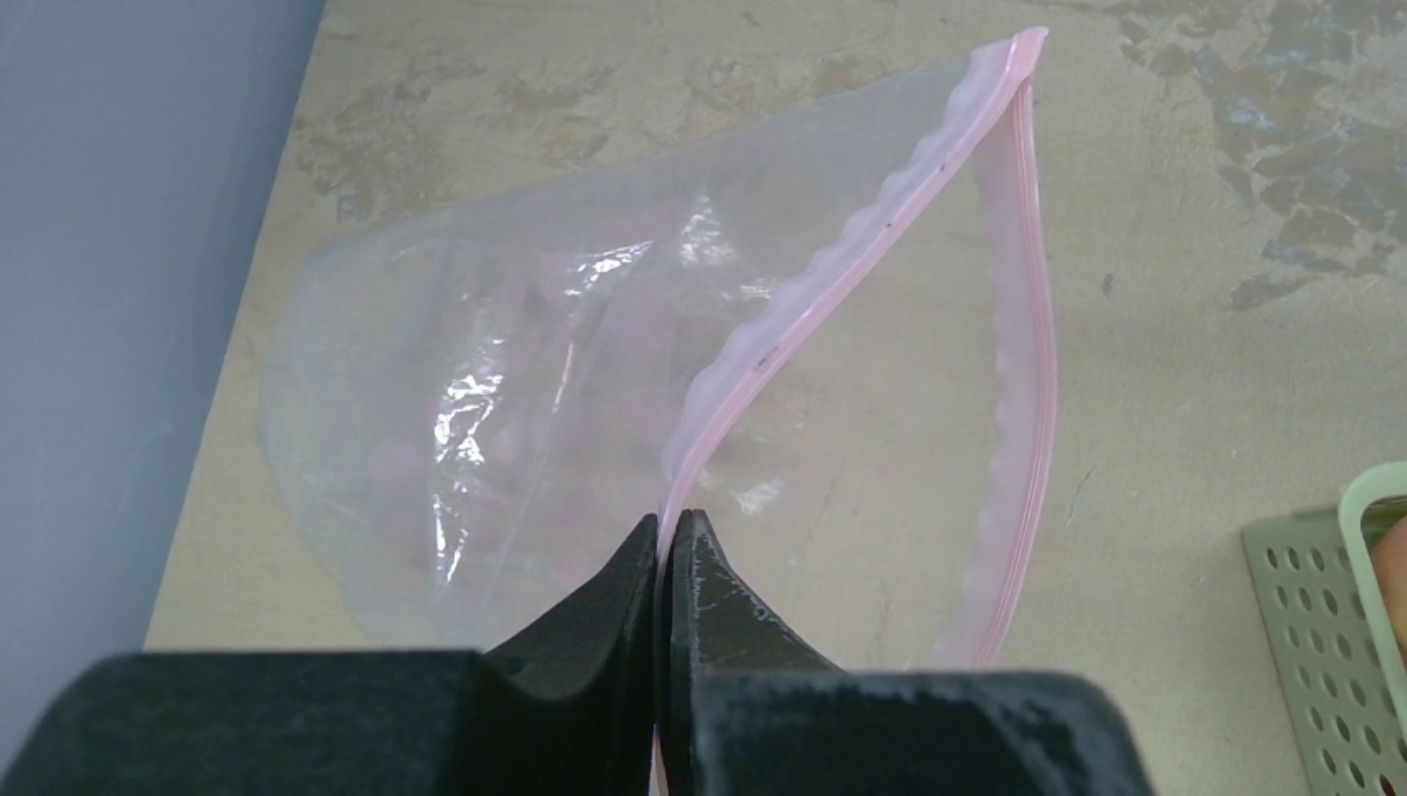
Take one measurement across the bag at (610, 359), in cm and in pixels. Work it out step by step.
True span ≈ 42.3 cm
Endpoints: (267, 370), (1052, 346)
Span in pixels = √((1052 − 267)² + (370 − 346)²) = 785 px
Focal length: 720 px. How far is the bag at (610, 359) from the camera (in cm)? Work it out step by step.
Depth = focal length × true span ÷ span in pixels = 720 × 42.3 ÷ 785 = 38.8 cm
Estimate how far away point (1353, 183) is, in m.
0.324
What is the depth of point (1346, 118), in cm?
33.0
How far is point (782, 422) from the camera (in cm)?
34.9
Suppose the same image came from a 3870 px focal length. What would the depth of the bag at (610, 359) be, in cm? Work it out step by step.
Depth = focal length × true span ÷ span in pixels = 3870 × 42.3 ÷ 785 = 208.5 cm
